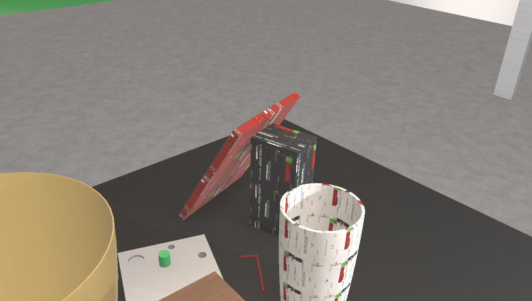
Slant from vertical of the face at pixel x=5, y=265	11°
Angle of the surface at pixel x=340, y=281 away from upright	3°
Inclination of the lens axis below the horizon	29°
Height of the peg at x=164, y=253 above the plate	2 centimeters
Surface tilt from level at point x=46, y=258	80°
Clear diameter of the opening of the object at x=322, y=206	10 centimeters
